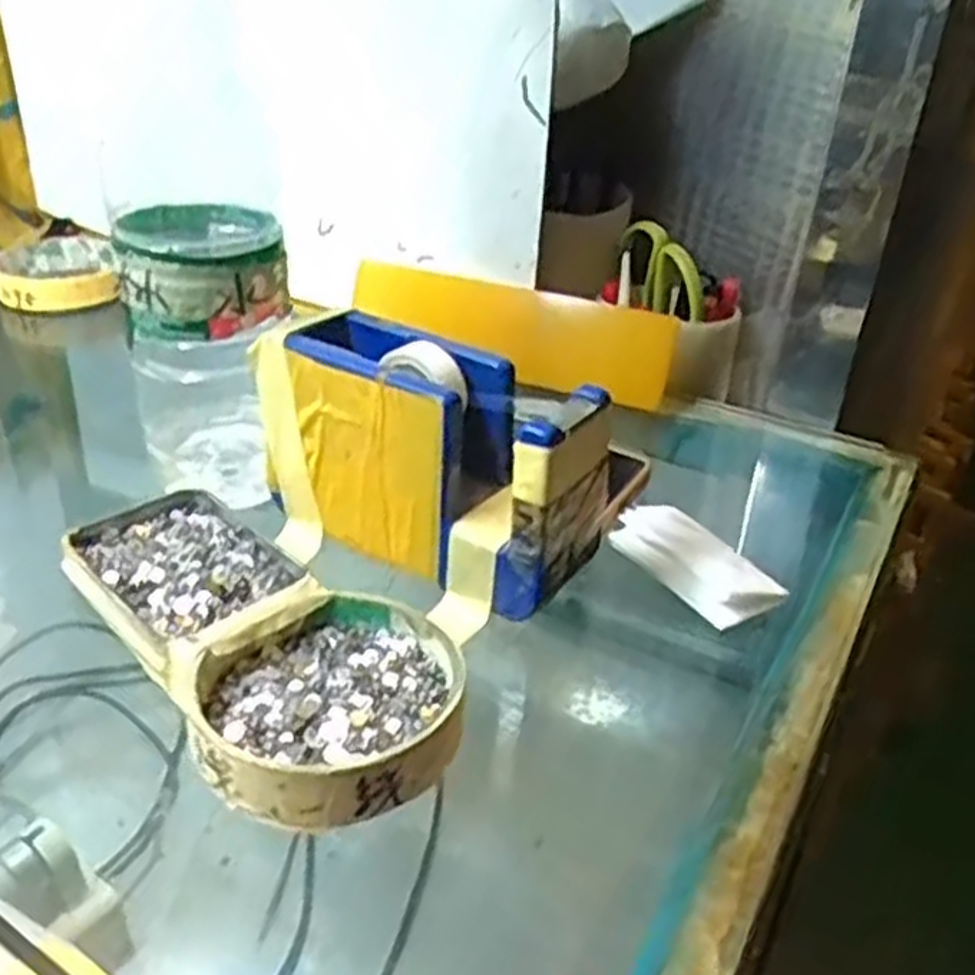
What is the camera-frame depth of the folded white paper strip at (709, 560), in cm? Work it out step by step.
Opposite edges: (625, 510), (761, 614)
Physical size across the view: about 6.8 cm
Apparent size = sqrt((761 - 625)^2 + (614 - 510)^2) = 171 px
Focal length: about 970 px
Distance from the camera = focal length * physical size / apparent size = 970 * 6.8 / 171 = 38.6 cm
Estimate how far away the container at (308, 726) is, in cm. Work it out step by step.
Opposite edges: (183, 710), (463, 710)
Physical size across the view: about 8.7 cm
Apparent size = 463 - 183 = 280 px
Distance from the camera = focal length * physical size / apparent size = 970 * 8.7 / 280 = 30.1 cm
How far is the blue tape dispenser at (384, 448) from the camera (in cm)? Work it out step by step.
Opposite edges: (398, 325), (399, 569)
Physical size across the view: about 9.4 cm
Apparent size = sqrt((399 - 398)^2 + (569 - 325)^2) = 244 px
Distance from the camera = focal length * physical size / apparent size = 970 * 9.4 / 244 = 37.4 cm
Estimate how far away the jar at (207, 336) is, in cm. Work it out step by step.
Opposite edges: (191, 203), (241, 507)
Physical size across the view: about 12.5 cm
Apparent size = sqrt((241 - 191)^2 + (507 - 203)^2) = 308 px
Distance from the camera = focal length * physical size / apparent size = 970 * 12.5 / 308 = 39.4 cm
